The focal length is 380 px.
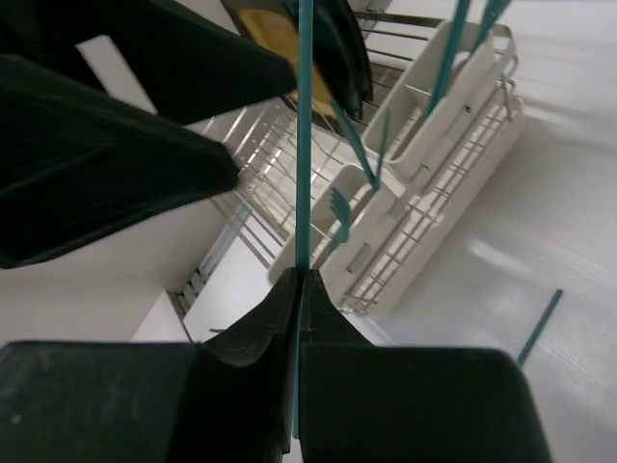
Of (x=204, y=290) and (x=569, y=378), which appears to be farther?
(x=204, y=290)

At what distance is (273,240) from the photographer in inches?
24.51

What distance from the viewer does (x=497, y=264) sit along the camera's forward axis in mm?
388

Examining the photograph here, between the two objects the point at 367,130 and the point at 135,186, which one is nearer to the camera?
the point at 135,186

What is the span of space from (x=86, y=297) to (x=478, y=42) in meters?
0.744

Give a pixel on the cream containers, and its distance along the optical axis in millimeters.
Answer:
(429,120), 285 millimeters

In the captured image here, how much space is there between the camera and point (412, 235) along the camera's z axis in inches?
15.99

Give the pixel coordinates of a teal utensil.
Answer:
(305, 145)

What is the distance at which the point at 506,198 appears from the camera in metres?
0.405

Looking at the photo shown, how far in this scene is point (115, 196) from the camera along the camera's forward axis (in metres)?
0.114

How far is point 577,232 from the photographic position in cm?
35.1

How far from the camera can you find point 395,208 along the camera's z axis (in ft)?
1.060

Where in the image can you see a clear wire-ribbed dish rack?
[433,231]

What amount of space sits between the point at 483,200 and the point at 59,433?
17.52 inches

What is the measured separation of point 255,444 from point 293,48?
45.6 centimetres

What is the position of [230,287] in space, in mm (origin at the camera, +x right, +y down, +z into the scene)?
(-149, 102, 654)

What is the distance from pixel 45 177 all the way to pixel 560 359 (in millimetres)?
386

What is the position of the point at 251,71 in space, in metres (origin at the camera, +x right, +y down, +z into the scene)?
(-0.028, -0.067, 0.161)

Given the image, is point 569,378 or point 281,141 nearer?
point 569,378

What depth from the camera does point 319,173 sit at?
0.557 m
